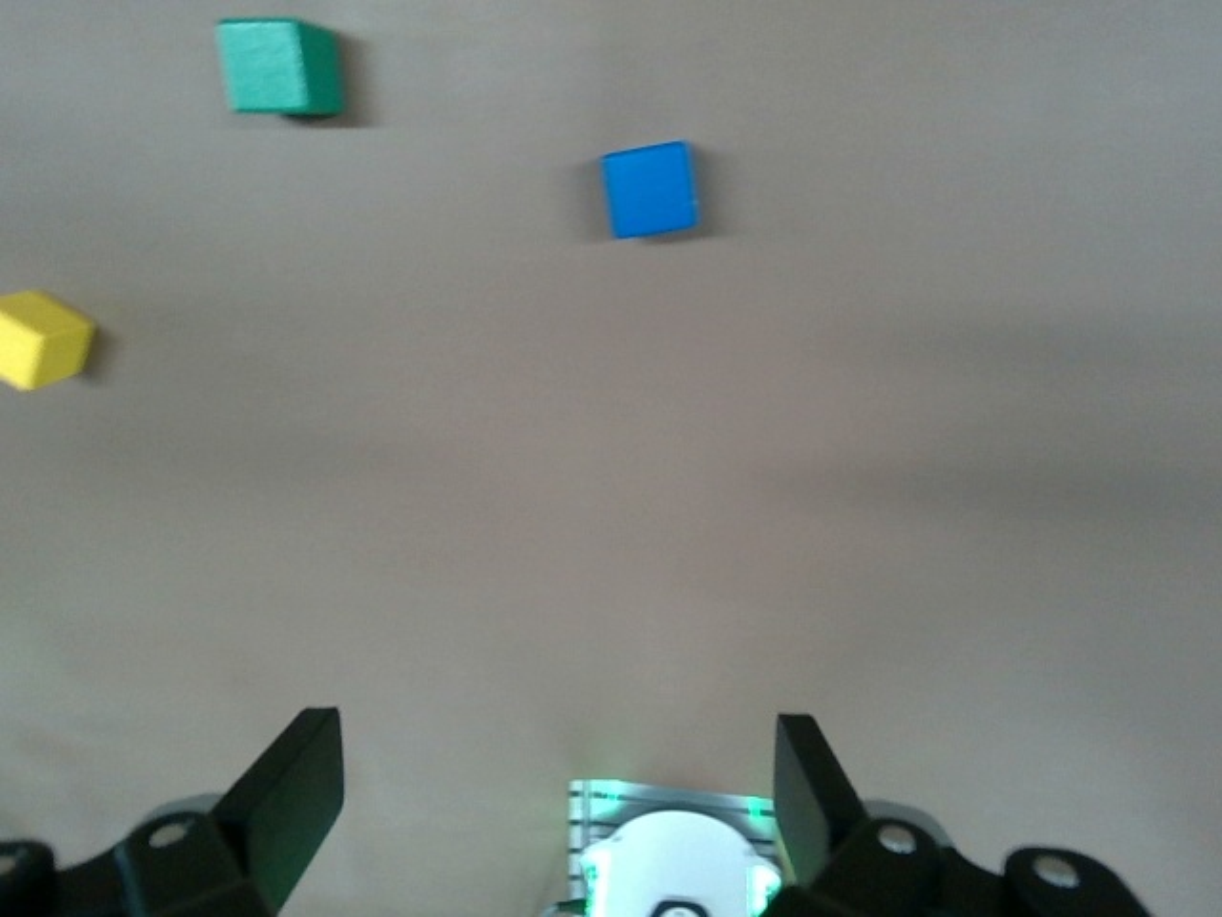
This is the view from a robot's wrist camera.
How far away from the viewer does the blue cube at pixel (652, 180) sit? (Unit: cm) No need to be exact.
Somewhere near 44 centimetres.

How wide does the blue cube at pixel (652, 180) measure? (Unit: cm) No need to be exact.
It measures about 5 centimetres.

